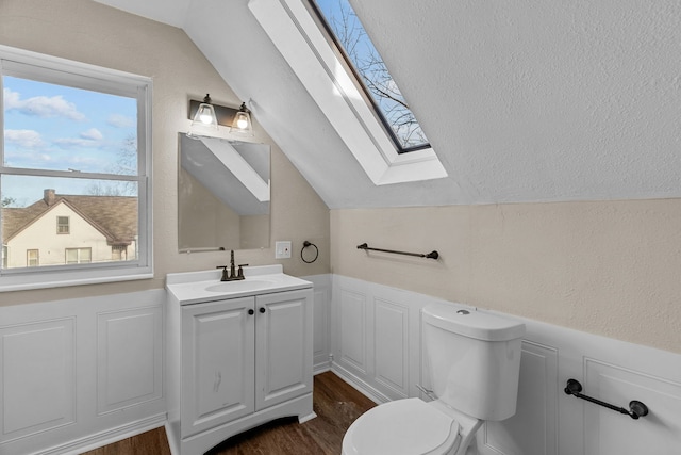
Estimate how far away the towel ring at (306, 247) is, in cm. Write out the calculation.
Edge pixels: (309, 240), (309, 264)
Physical span: about 17.8 cm
Apparent span = 264 - 240 = 24 px
Focal length: about 340 px
Depth = focal length * physical span / apparent span = 340 * 17.8 / 24 = 252.2 cm
